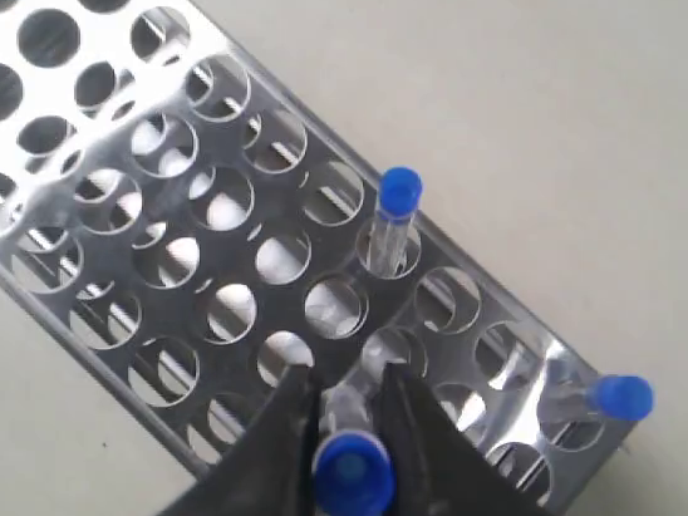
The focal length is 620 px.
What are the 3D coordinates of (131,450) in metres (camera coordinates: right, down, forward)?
(-0.093, 0.084, 0.277)

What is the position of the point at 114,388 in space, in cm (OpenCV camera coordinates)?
(-7.1, 4.1, 19.6)

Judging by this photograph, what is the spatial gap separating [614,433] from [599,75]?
0.185 meters

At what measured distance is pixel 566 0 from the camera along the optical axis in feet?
1.006

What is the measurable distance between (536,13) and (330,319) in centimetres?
20.2

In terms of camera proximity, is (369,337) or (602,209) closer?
(369,337)

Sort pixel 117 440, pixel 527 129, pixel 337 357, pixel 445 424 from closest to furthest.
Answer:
1. pixel 445 424
2. pixel 337 357
3. pixel 117 440
4. pixel 527 129

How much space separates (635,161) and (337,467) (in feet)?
0.860

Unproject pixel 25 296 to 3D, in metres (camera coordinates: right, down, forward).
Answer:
(-0.100, 0.012, 0.199)

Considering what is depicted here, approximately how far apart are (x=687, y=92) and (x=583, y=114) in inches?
2.10

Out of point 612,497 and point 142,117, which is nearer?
point 142,117

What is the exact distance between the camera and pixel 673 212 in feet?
0.971

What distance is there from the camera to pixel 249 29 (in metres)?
0.302

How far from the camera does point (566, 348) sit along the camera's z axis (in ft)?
0.654

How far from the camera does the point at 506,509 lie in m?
0.072

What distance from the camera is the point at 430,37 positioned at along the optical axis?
30.3 cm

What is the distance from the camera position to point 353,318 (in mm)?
203

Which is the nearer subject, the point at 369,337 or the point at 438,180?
the point at 369,337

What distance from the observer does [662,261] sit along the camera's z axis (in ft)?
0.963

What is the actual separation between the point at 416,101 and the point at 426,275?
12.9 cm

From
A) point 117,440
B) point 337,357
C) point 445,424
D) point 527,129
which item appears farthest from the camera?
point 527,129

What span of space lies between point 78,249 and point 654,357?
0.250m

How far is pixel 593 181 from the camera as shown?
29.7 cm
